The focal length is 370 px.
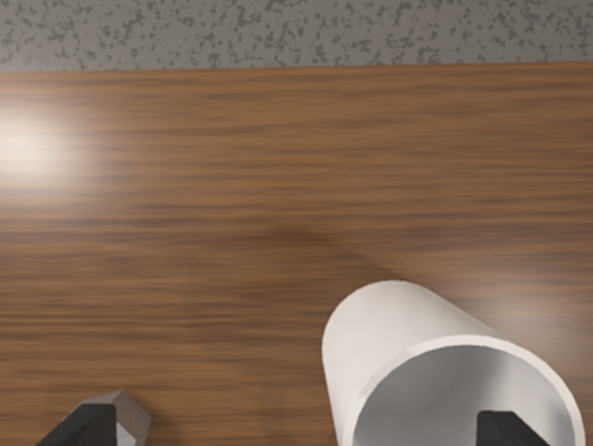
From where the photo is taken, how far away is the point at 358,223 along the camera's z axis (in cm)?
19.5

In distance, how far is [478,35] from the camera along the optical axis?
192 millimetres

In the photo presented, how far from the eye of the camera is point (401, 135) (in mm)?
193

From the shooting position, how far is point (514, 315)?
0.198 metres

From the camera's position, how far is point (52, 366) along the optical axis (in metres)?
0.198

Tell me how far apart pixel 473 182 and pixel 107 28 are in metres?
0.206

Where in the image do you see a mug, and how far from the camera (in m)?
(431, 397), 0.195 m

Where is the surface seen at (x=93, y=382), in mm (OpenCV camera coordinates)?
(-113, 89, 198)

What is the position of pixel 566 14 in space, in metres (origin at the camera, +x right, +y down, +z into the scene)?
(0.137, -0.105, 0.191)

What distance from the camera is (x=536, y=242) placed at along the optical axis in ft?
0.643

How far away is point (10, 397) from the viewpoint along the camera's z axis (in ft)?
0.651

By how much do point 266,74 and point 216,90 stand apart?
0.027m

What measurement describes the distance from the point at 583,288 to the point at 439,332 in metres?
0.134

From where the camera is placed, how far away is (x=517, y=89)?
0.632ft

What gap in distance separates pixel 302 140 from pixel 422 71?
0.232 feet
